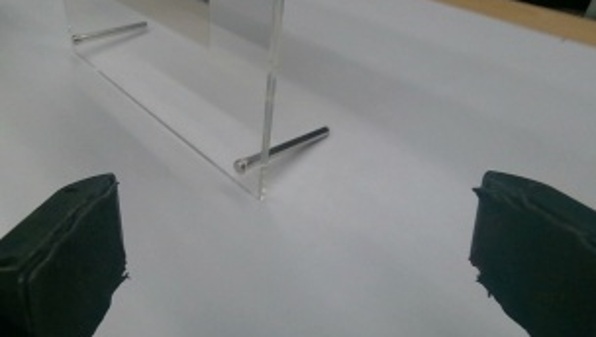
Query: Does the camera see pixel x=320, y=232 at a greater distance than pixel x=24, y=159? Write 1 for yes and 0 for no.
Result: 0
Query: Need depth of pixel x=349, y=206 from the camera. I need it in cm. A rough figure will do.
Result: 22 cm.
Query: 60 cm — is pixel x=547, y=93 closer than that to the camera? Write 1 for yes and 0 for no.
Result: 1
